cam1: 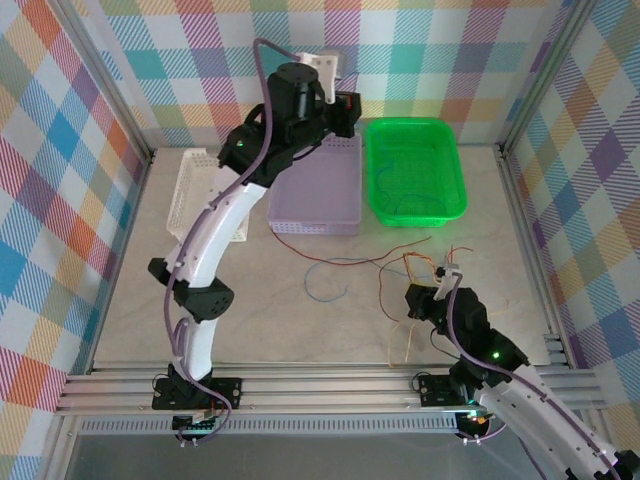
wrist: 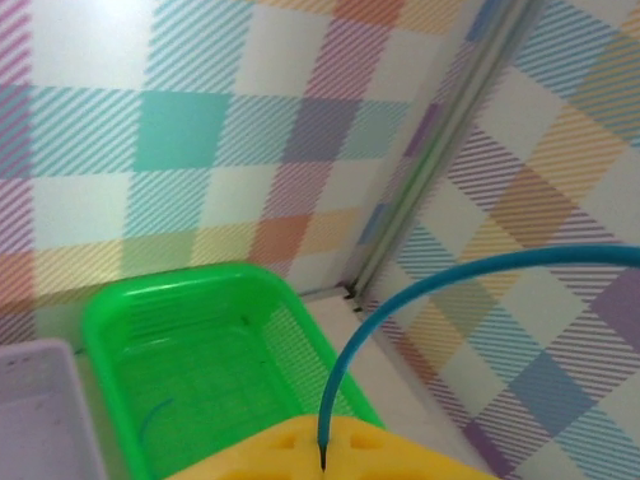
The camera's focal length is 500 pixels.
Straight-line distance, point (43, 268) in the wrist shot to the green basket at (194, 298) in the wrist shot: 18.6 centimetres.
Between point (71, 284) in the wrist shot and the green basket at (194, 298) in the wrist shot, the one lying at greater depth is the green basket at (194, 298) in the wrist shot.
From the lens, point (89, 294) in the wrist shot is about 56.8 centimetres away.
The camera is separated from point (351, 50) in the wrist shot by 53.7 centimetres.
